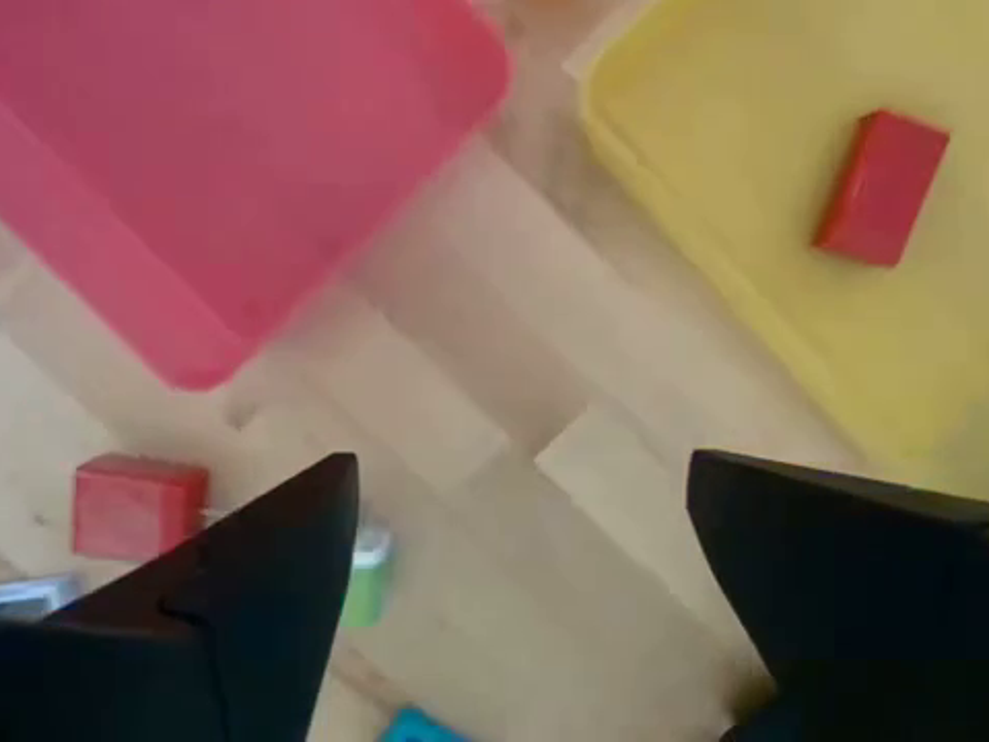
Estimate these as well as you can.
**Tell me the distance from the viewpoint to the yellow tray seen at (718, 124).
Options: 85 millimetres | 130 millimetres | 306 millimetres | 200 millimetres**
306 millimetres

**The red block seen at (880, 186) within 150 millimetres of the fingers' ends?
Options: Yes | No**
No

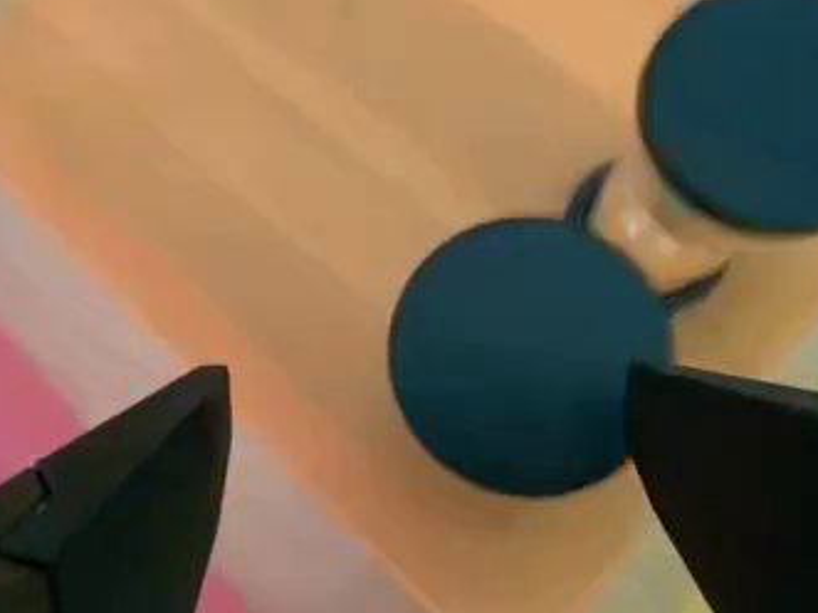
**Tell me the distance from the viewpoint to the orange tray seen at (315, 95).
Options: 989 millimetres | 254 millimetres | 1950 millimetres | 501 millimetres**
254 millimetres

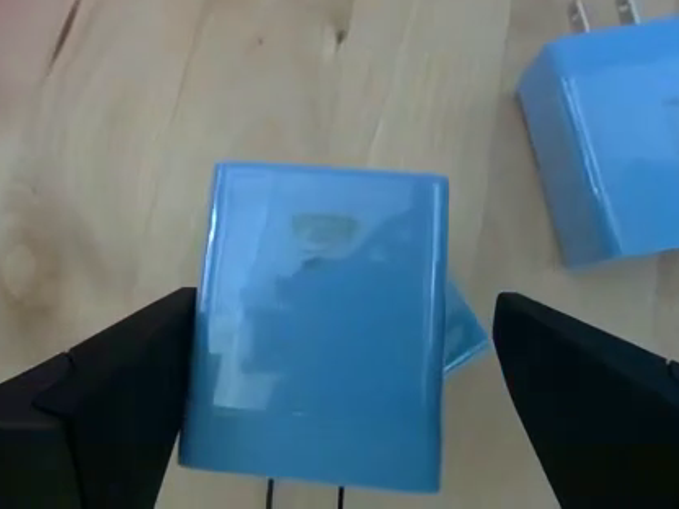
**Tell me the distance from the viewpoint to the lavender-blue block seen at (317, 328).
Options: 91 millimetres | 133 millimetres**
91 millimetres

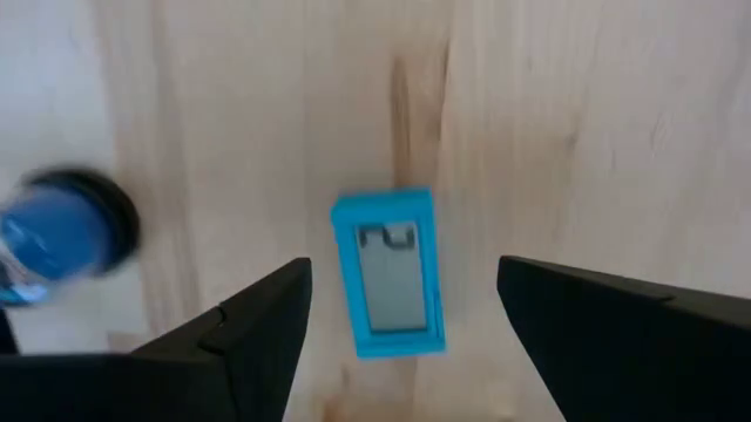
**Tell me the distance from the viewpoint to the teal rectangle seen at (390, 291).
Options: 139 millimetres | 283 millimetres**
139 millimetres

